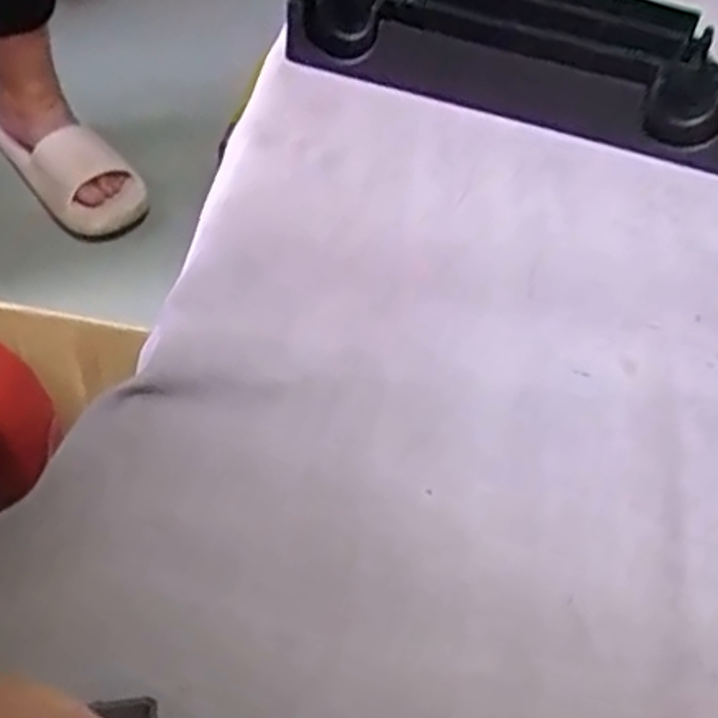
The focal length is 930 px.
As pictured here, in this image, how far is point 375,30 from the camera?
41.4cm

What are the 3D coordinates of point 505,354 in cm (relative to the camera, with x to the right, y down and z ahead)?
(5.0, -0.2, 32.5)

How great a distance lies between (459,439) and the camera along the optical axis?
0.979 ft

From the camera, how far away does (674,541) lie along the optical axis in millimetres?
281

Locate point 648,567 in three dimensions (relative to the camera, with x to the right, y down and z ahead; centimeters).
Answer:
(8.5, 6.1, 27.4)

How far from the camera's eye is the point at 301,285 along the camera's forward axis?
33.6 centimetres

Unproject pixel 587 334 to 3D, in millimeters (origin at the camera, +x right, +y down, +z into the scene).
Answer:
(81, -9, 335)

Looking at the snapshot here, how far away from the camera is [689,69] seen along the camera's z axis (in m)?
0.417

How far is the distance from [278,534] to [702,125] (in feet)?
0.851

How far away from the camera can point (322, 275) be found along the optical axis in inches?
13.37

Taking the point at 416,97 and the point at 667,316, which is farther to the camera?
the point at 416,97

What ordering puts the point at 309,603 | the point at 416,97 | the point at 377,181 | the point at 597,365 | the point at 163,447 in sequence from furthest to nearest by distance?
1. the point at 416,97
2. the point at 377,181
3. the point at 597,365
4. the point at 163,447
5. the point at 309,603

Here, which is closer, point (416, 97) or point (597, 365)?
point (597, 365)

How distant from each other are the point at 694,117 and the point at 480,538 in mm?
224

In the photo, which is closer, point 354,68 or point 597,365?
point 597,365

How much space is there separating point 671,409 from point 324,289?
0.413 feet

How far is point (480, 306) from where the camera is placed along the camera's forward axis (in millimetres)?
346

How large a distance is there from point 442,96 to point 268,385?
0.602 feet

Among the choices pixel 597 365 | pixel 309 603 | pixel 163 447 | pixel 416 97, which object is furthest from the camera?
pixel 416 97

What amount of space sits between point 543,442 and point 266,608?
106 mm

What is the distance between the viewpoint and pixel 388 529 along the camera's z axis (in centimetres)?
27.8

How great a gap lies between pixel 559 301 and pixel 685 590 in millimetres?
118

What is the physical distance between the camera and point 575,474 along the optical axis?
0.971ft
